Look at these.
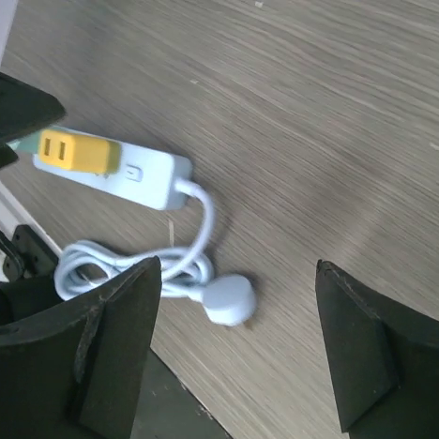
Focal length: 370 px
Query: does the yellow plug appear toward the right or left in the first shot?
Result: left
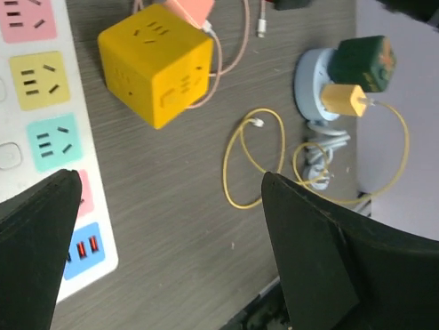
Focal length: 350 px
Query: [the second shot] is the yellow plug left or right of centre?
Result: right
